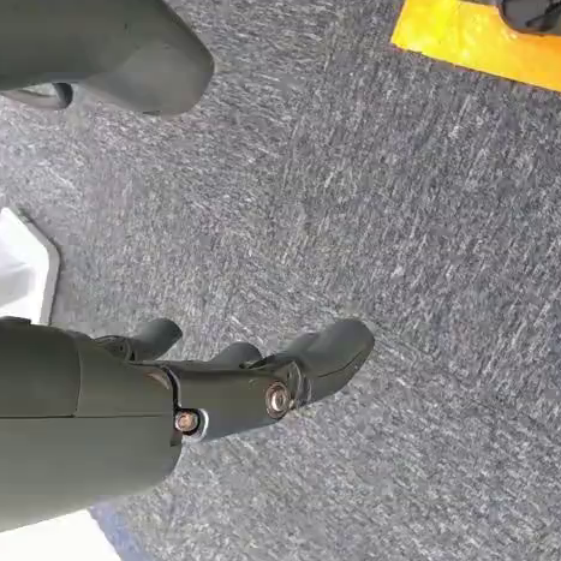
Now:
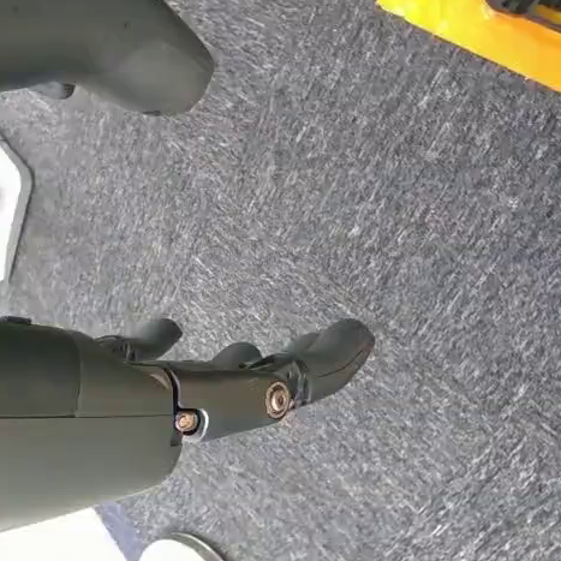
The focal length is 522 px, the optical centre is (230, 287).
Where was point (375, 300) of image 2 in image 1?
[429, 342]
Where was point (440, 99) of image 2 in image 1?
[471, 126]
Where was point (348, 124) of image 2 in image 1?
[377, 163]
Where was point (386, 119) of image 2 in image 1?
[416, 154]
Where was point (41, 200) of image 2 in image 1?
[70, 275]
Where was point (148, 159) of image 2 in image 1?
[174, 222]
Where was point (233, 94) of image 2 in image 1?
[254, 149]
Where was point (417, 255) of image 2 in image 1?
[469, 289]
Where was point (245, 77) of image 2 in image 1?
[265, 131]
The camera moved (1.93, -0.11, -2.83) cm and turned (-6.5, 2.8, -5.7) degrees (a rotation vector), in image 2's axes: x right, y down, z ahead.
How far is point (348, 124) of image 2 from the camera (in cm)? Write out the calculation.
In image 1: (377, 163)
Lens distortion: small
Corrected for the turn = (377, 163) rotated by (6.5, -2.8, 5.7) degrees = (369, 115)
Disparity in x = 369 - 348 = 21 px
Pixels from centre = 369 - 230 = 139 px
Depth = (focal length × move right - pixels from centre × move ahead) / disparity = (522 × 1.93 - 139 × (-2.83)) / 21 = (1007.46 - (-393.37)) / 21 = 1400.83 / 21 = 66.7 cm
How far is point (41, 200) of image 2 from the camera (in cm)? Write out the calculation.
In image 1: (70, 275)
Lens distortion: small
Corrected for the turn = (70, 275) rotated by (6.5, -2.8, 5.7) degrees = (45, 197)
Disparity in x = 45 - 41 = 4 px, too small to triangulate
Depth by eye ≈ 120.1 cm
